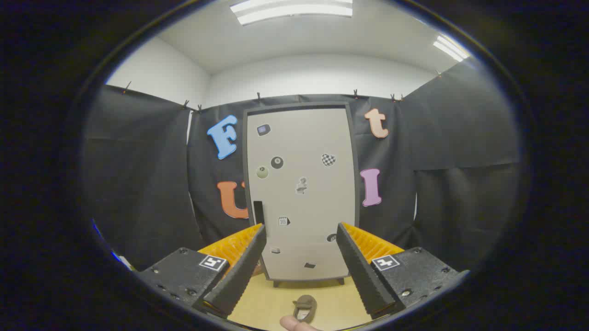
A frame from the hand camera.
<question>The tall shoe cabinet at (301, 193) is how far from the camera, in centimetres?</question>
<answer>Roughly 48.5 cm from the viewpoint.</answer>
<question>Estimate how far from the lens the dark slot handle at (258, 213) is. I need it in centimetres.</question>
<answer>It's 49.2 cm away.</answer>
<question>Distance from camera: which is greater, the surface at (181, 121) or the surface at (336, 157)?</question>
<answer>The surface at (181, 121) is further.</answer>
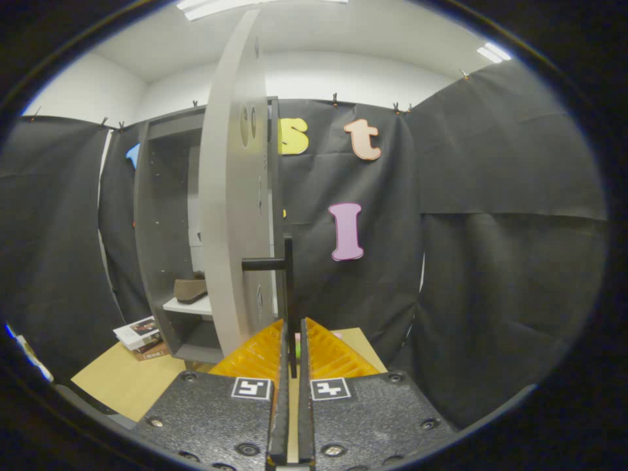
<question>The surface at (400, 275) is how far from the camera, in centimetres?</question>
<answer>Roughly 108.3 cm from the viewpoint.</answer>
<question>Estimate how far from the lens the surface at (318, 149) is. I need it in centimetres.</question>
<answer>It's 98.4 cm away.</answer>
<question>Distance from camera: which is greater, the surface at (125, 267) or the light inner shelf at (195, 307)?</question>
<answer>The surface at (125, 267) is further.</answer>
